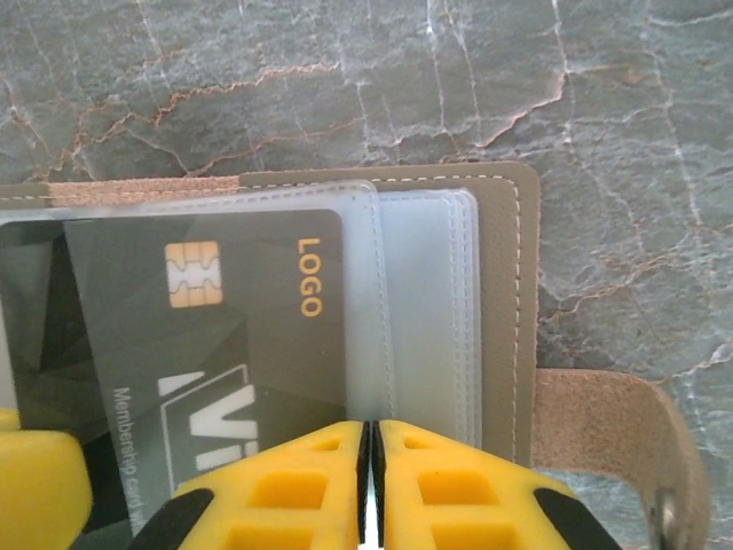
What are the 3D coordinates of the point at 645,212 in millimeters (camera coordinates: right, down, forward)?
(50, -11, 81)

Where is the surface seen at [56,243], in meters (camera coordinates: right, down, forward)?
(-0.067, -0.006, 0.095)

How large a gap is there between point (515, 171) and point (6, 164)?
114mm

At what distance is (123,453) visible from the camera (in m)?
0.10

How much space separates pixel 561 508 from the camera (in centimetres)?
5.9

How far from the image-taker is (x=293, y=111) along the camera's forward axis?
89 mm

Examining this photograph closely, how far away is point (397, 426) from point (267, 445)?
0.03 metres

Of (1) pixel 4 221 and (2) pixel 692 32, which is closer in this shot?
(2) pixel 692 32

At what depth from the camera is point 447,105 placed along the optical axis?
84mm

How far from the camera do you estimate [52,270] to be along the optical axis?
0.10m

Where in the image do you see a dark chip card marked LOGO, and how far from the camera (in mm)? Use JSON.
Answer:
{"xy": [218, 309], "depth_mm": 87}

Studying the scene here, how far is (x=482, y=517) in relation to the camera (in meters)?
0.06

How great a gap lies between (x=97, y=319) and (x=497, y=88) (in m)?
0.09

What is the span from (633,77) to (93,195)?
0.11 m

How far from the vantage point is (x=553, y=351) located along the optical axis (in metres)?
0.09

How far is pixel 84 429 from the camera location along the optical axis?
0.325 feet
